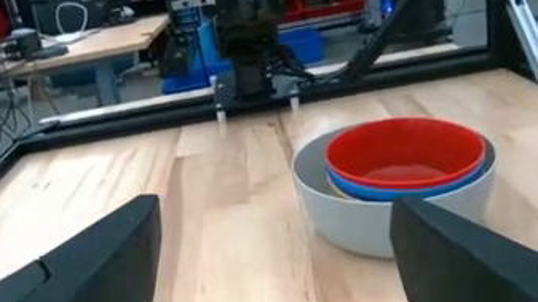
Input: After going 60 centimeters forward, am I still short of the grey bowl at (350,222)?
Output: No
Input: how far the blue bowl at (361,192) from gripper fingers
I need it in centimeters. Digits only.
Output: 27.4
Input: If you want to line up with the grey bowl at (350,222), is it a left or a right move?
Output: right
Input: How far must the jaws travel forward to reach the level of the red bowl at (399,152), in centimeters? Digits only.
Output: 32.5
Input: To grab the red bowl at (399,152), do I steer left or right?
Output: right
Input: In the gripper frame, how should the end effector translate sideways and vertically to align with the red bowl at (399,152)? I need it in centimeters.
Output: right: 13.6, then down: 11.6
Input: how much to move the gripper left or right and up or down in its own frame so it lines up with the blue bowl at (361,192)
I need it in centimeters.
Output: right: 8.1, then down: 11.1
